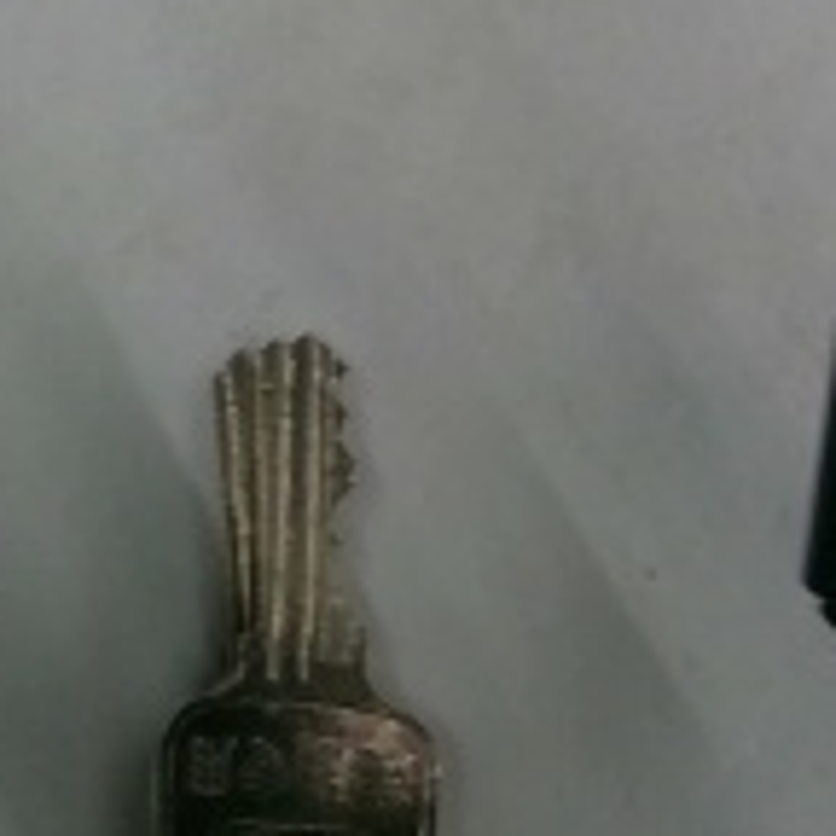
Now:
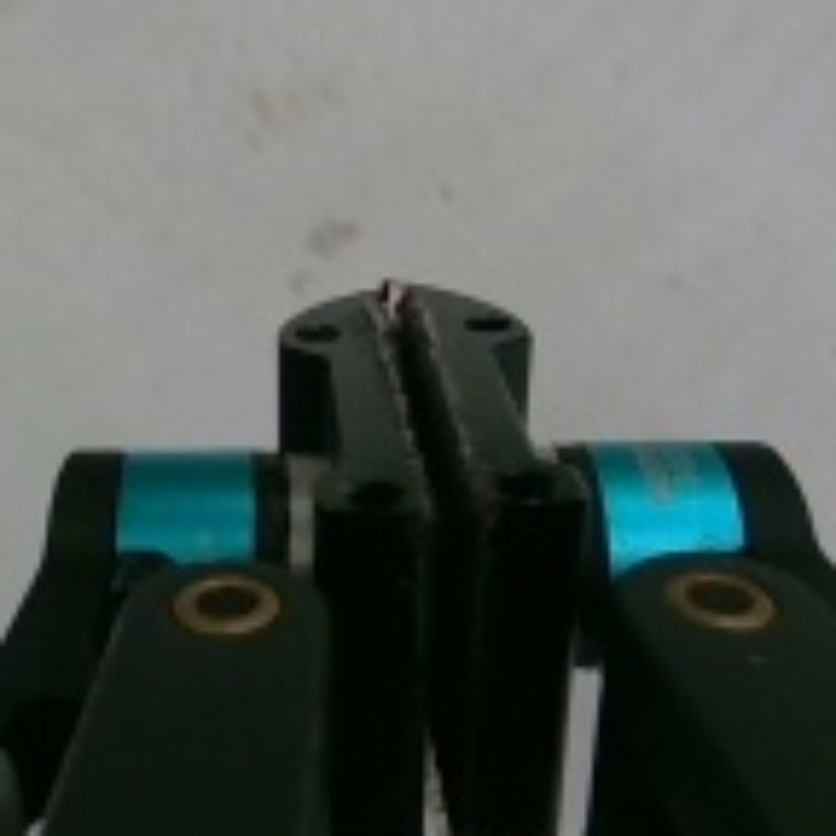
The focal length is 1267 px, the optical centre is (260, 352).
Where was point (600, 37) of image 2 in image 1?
out of view
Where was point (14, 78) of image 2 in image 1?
out of view
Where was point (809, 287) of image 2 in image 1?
out of view
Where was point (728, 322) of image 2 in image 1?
out of view
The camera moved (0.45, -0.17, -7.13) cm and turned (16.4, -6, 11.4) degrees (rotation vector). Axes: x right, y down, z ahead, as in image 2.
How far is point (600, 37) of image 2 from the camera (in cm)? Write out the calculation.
Same point in image 1: out of view, so can't triangulate
Depth ≈ 22.6 cm
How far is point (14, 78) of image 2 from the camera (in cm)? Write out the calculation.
Same point in image 1: out of view, so can't triangulate
Depth ≈ 25.5 cm
